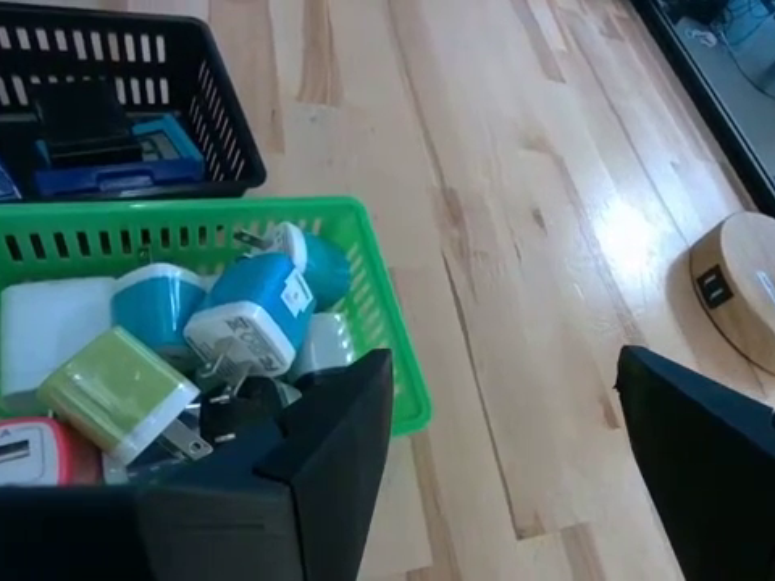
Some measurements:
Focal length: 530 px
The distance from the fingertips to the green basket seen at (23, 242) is 19 centimetres.
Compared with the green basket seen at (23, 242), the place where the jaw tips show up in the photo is lower.
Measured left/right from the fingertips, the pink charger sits 14 centimetres to the left.
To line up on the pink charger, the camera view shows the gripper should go down.
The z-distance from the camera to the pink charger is 15 centimetres.
